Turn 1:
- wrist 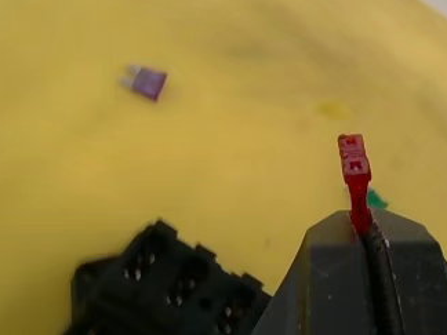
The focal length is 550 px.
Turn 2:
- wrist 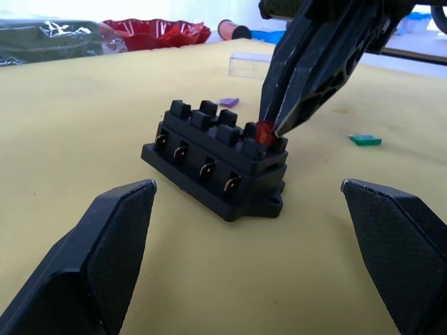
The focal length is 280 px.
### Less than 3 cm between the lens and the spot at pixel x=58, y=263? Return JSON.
{"result": false}

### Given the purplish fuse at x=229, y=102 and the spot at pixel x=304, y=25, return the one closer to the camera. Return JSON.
{"result": "spot at pixel x=304, y=25"}

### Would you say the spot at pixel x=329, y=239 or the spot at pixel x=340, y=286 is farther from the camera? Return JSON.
{"result": "spot at pixel x=329, y=239"}

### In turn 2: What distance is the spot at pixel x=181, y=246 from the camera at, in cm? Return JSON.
{"result_cm": 11.5}

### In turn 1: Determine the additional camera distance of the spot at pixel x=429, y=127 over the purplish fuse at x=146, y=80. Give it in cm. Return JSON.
{"result_cm": 8.3}

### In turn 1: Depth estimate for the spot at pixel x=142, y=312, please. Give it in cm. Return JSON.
{"result_cm": 16.6}

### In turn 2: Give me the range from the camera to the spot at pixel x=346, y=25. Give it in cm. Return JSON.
{"result_cm": 11.4}

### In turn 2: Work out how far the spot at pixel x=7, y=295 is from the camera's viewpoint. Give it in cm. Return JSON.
{"result_cm": 9.4}

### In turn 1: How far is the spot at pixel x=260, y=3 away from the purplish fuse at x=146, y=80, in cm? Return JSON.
{"result_cm": 13.2}

